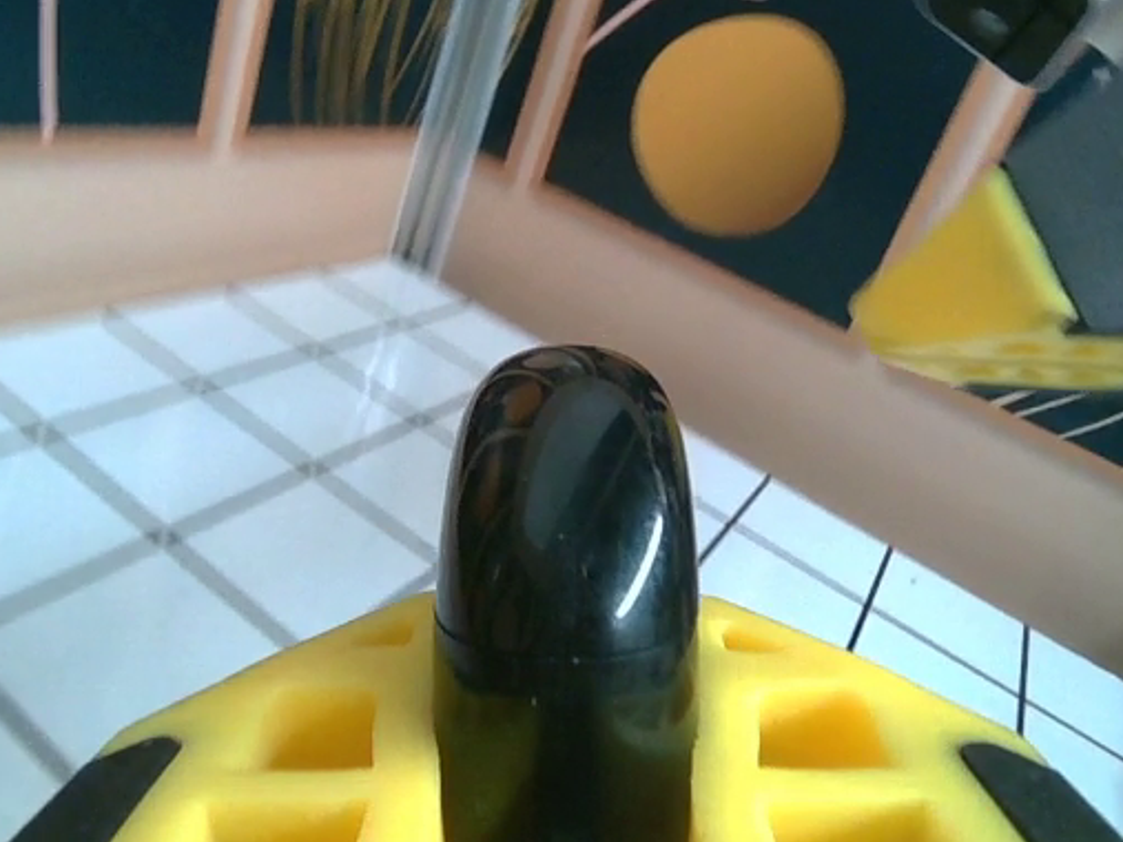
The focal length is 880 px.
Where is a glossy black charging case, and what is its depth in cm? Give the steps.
Position in the image: (565, 541)
Edges: (437, 598), (698, 598)
Size in pixels = 698 − 437 = 261 px
Real size ≈ 2.0 cm
Distance from the camera = focal length × real size / size in pixels = 880 × 2.0 / 261 = 6.7 cm
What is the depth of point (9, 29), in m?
0.481
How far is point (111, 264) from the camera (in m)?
0.606
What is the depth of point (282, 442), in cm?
52.0
